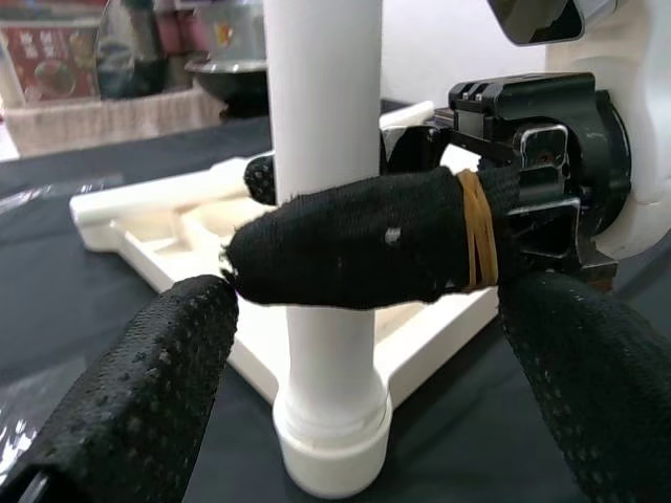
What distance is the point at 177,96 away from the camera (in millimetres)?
1118

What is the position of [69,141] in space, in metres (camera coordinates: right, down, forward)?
(-0.666, -0.264, 1.039)

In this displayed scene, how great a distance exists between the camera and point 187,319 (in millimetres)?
77

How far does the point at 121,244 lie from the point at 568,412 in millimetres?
375

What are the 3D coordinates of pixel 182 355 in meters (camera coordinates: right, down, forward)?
(-0.027, 0.018, 0.072)

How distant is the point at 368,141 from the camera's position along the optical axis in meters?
0.12

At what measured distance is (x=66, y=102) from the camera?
102.3 cm

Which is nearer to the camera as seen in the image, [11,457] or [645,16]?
[645,16]

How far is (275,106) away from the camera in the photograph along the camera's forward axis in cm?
12.5

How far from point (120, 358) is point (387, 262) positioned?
5.5 cm

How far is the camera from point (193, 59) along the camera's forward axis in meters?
1.14

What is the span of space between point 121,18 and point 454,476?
1206 mm

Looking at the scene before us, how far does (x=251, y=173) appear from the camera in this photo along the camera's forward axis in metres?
0.19

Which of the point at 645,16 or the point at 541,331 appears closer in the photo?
the point at 541,331

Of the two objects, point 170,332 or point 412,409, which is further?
point 412,409

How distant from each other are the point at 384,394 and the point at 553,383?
11.9 cm

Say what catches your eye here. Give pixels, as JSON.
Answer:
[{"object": "yellow rubber band", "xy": [478, 244]}]

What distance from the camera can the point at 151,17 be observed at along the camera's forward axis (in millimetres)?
1069
